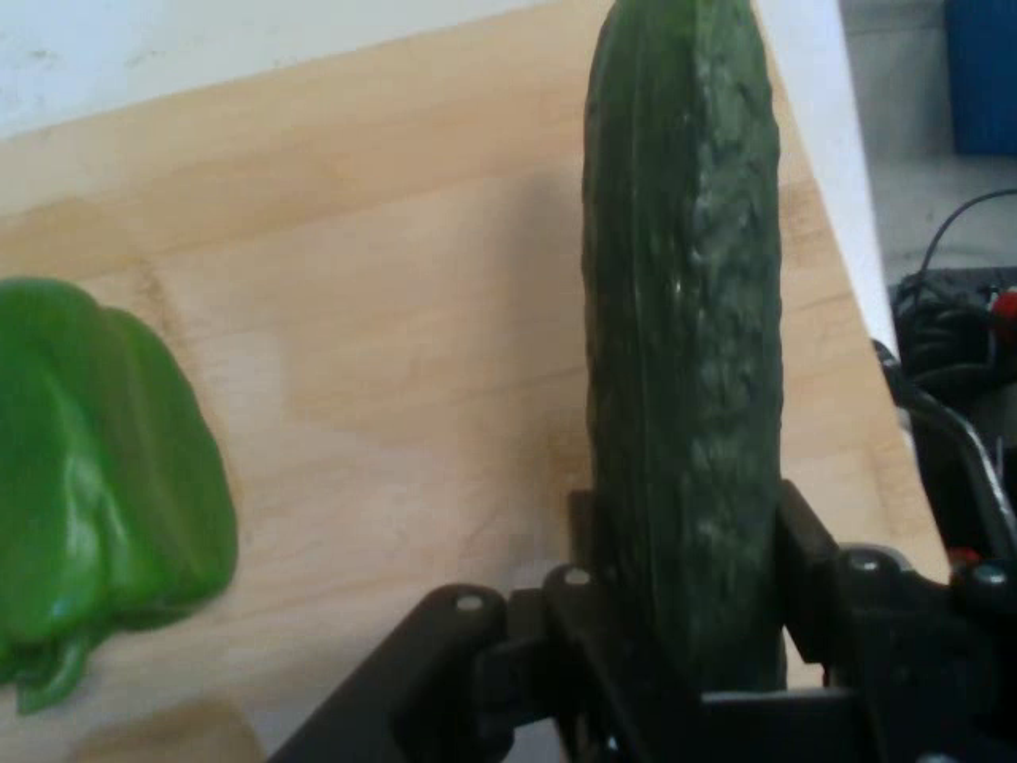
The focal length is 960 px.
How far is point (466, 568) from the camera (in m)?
0.24
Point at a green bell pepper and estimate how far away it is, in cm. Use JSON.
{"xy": [118, 520], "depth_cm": 18.7}
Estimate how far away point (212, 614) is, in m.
0.24
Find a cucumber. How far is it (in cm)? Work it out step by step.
Position in the image: (684, 142)
Opposite edges: (587, 345), (780, 344)
Apparent size = sqrt((780 - 587)^2 + (345 - 344)^2) = 193 px
Actual size: about 3.1 cm
Distance from the camera = focal length * actual size / apparent size = 960 * 3.1 / 193 = 15.4 cm
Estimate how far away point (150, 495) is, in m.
0.20
